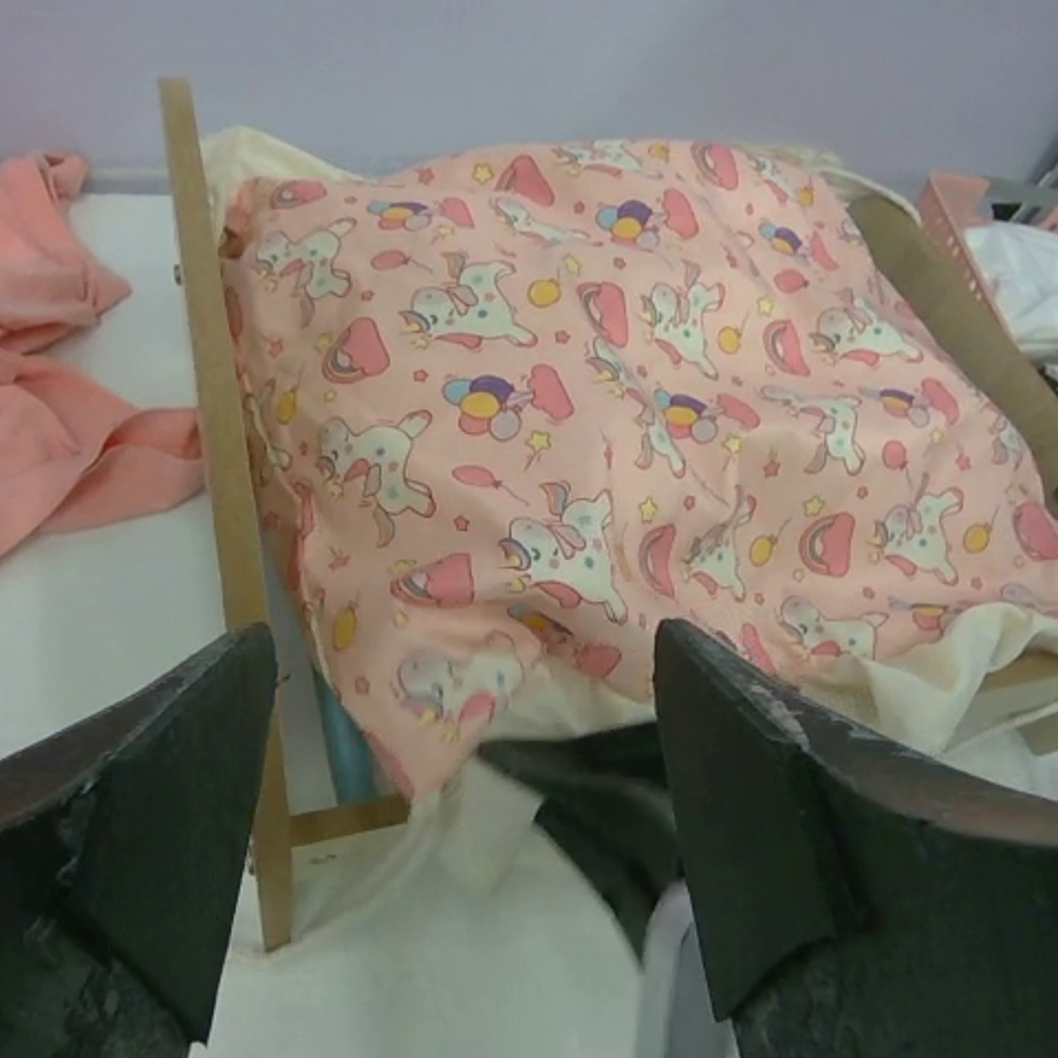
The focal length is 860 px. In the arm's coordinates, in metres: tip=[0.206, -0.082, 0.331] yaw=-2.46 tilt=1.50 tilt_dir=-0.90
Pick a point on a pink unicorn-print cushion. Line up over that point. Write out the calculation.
Pink unicorn-print cushion: at (638, 422)
Spot straight below the gripper: (350, 953)
Error right in the picture ≈ 0.094 m
Error up in the picture ≈ 0.170 m
Picture right, in the arm's axes = (cos(yaw), sin(yaw)) = (cos(-2.46), sin(-2.46)) = (-0.777, -0.630)
Picture up, in the arm's axes = (-sin(yaw), cos(yaw)) = (0.630, -0.777)
Move = error right * picture right + error up * picture up = 0.094 * (-0.777, -0.630) + 0.170 * (0.630, -0.777) = (0.034, -0.191) m
Target = tip + move = (0.206, -0.082) + (0.034, -0.191) = (0.240, -0.273) m
Distance to move = sqrt(0.034^2 + (-0.191)^2) = 0.194 m
Lined up to begin with (within 0.02 m)? 0.194 >= 0.02, so no
